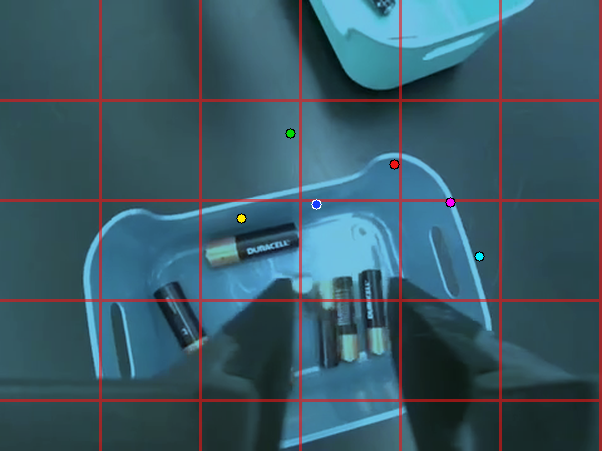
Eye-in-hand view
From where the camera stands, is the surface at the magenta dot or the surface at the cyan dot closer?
the surface at the magenta dot

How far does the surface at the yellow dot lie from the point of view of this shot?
approximately 20 centimetres

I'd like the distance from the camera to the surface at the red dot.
approximately 19 centimetres

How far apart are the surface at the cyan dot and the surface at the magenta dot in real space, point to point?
approximately 8 centimetres

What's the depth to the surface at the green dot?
approximately 24 centimetres

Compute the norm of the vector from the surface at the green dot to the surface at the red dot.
approximately 8 centimetres

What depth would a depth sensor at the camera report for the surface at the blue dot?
approximately 21 centimetres

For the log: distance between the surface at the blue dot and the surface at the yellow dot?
approximately 4 centimetres

